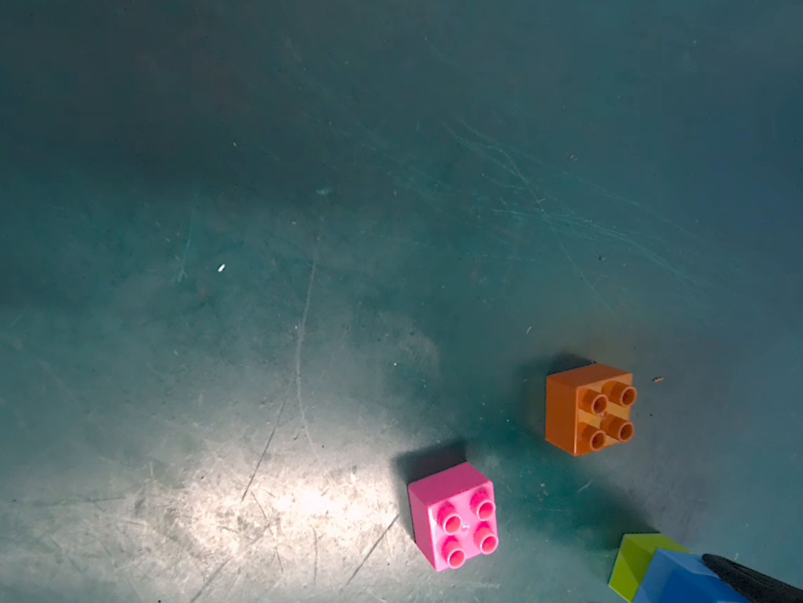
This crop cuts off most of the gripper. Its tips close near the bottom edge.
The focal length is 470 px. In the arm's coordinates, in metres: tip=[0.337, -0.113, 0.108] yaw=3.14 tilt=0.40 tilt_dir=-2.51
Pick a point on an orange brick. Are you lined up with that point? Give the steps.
Orange brick: at (589, 408)
Where the gripper would land: (264, 420)
Error right in the image ~ 0.138 m
Error up in the image ~ -0.006 m (measured parallel to the ground, though from here the point appears above the landing spot)
Image right, in the arm's axes = (cos(yaw), sin(yaw)) = (cos(3.14), sin(3.14)) = (-1.000, 0.002)
Image up, in the arm's axes = (-sin(yaw), cos(yaw)) = (-0.002, -1.000)
Move = error right * image right + error up * image up = 0.138 * (-1.000, 0.002) + (-0.006) * (-0.002, -1.000) = (-0.138, 0.006) m
New position = tip + move = (0.337, -0.113) + (-0.138, 0.006) = (0.199, -0.107) m
Distance to move = sqrt((-0.138)**2 + 0.006**2) = 0.138 m
Lined up (within 0.02 m)? 0.138 >= 0.02, so no
